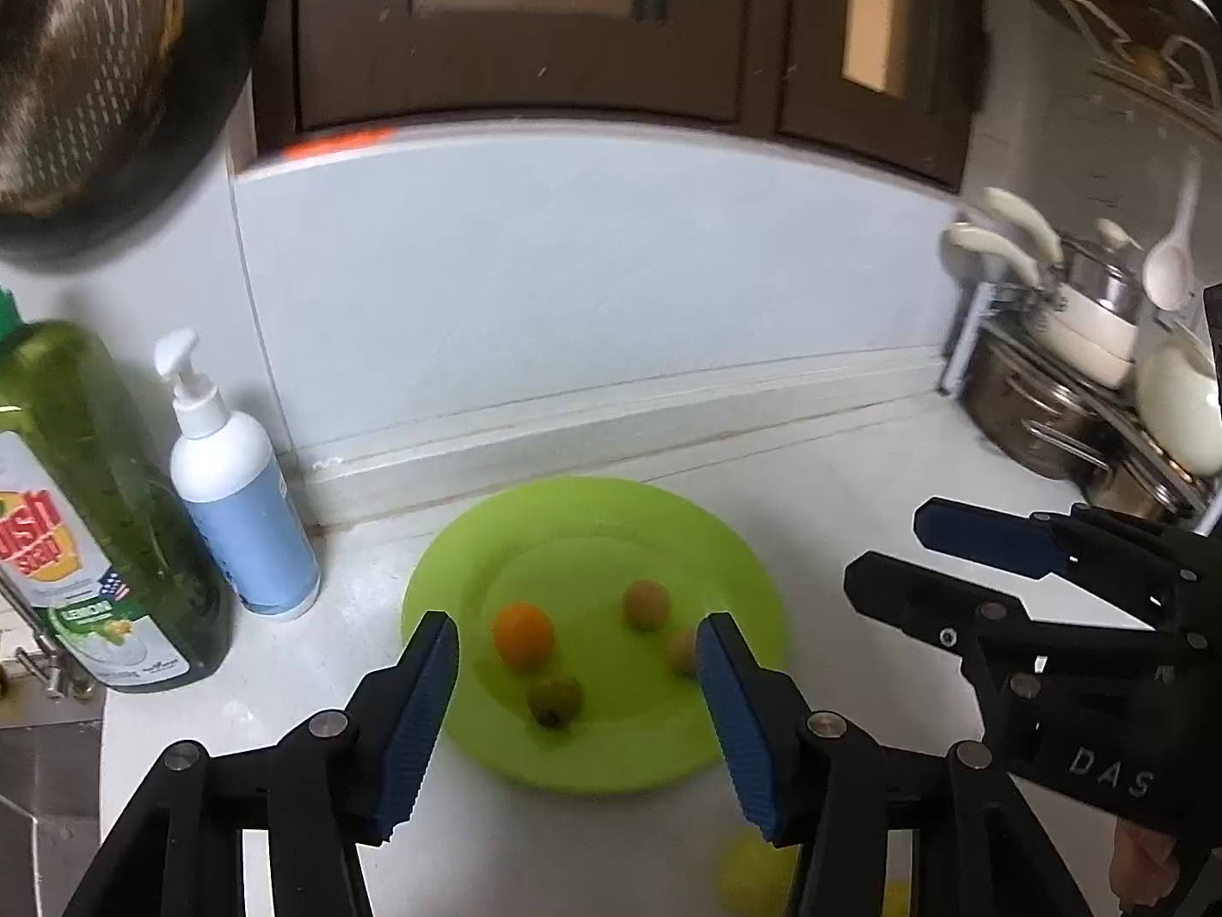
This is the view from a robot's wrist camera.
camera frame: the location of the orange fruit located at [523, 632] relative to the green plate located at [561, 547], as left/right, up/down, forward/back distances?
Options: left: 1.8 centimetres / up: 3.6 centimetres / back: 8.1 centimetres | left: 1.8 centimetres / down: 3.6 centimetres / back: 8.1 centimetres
left: 1.8 centimetres / down: 3.6 centimetres / back: 8.1 centimetres
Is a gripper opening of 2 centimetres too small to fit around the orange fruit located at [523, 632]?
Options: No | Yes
Yes
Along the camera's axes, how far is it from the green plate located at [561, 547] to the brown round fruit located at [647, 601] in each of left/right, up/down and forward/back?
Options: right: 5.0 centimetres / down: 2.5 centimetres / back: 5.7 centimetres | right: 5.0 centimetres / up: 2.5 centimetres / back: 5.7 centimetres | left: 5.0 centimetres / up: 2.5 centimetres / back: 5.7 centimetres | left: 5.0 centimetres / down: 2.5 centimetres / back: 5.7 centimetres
right: 5.0 centimetres / down: 2.5 centimetres / back: 5.7 centimetres
